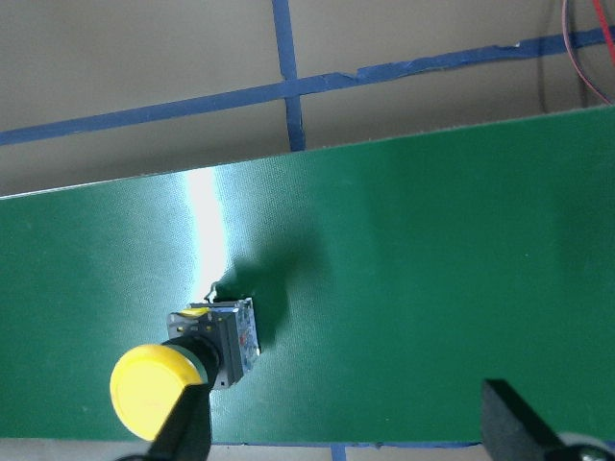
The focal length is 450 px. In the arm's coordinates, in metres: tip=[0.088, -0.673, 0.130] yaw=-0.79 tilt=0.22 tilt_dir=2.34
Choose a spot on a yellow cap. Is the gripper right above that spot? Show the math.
Yellow cap: pixel (150, 376)
Spot straight below the gripper: (361, 333)
Error right in the image: about -0.081 m
Error up in the image: about -0.003 m
Image right, in the arm's axes = (cos(yaw), sin(yaw)) = (cos(-0.79), sin(-0.79)) = (0.704, -0.710)
Image up, in the arm's axes = (-sin(yaw), cos(yaw)) = (0.710, 0.704)
Move = error right * image right + error up * image up = -0.081 * (0.704, -0.710) + (-0.003) * (0.710, 0.704) = (-0.059, 0.055) m
Target = tip + move = (0.088, -0.673) + (-0.059, 0.055) = (0.029, -0.618) m
Length of the move = sqrt((-0.059)^2 + 0.055^2) = 0.081 m
Lined up (within 0.02 m)? 0.081 >= 0.02, so no
